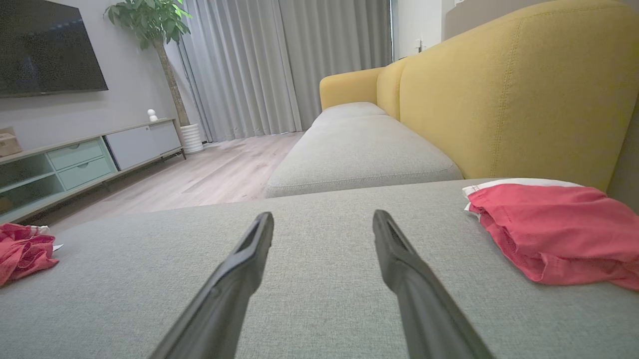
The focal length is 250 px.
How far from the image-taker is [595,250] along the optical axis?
0.201m

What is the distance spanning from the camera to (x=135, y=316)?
248 millimetres

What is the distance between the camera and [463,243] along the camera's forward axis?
278 millimetres

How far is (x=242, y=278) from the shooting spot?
0.076 metres

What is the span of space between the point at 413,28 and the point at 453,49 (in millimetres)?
1823

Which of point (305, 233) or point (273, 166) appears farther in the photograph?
point (273, 166)

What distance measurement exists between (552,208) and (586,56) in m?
0.445

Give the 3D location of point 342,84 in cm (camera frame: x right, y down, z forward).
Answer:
(24.4, -124.8, 265.6)

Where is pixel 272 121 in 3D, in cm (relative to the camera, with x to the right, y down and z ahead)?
(-70.7, -117.8, 370.2)

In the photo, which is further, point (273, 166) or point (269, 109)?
point (269, 109)

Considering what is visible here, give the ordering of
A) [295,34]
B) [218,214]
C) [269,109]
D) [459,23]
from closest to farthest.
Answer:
[218,214]
[459,23]
[295,34]
[269,109]

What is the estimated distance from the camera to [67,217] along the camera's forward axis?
1697 mm

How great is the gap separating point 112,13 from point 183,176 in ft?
6.231

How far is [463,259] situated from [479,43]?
60.5 centimetres

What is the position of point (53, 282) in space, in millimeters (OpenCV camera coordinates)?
(-370, 116, 323)

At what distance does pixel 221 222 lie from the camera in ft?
1.356

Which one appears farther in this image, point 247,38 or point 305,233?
point 247,38

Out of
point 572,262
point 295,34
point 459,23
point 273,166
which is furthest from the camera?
point 295,34

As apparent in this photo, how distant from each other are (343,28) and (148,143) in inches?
107.08

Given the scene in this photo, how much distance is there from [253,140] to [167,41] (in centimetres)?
147.9

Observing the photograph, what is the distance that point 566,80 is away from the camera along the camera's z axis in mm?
461

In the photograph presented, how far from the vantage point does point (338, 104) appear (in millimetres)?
2748

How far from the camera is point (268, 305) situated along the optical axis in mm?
236
